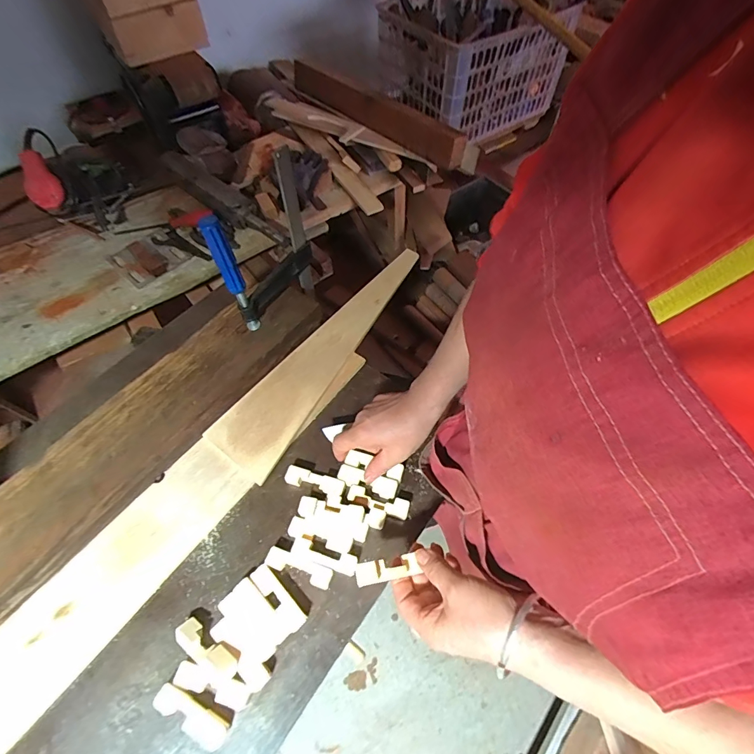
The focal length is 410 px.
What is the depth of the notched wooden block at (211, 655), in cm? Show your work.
Opposite edges: (179, 626), (234, 676)
Real size ~ 7.8 cm
Size in the image = sqrt((234 - 179)**2 + (676 - 626)**2) = 74 px
Distance from the camera = focal length * real size / size in the image = 410 * 7.8 / 74 = 43.2 cm
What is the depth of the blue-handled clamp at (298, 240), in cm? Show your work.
Opposite edges: (287, 148), (251, 330)
Real size ~ 26.8 cm
Size in the image = sqrt((287 - 251)**2 + (330 - 148)**2) = 186 px
Distance from the camera = focal length * real size / size in the image = 410 * 26.8 / 186 = 59.1 cm
